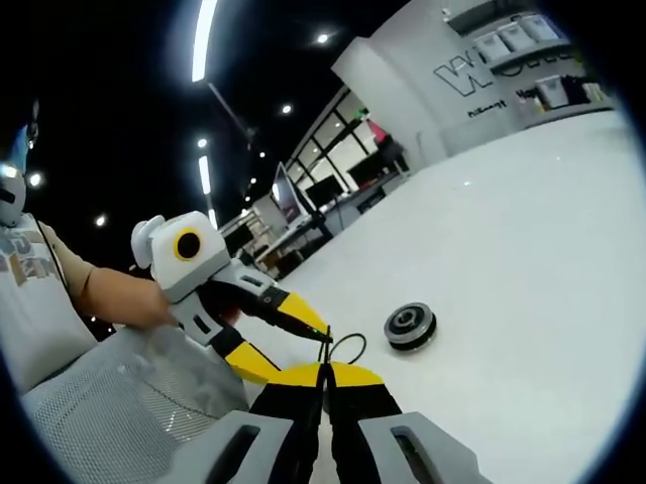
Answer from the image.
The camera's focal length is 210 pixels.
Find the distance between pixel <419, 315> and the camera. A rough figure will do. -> Depth: 15cm.
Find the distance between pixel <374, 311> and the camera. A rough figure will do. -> Depth: 23cm.
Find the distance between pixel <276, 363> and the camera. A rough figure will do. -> Depth: 25cm.
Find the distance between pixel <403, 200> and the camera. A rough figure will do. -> Depth: 66cm.
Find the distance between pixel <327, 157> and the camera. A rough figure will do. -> Depth: 389cm.
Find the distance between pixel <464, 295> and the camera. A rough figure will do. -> Depth: 16cm.
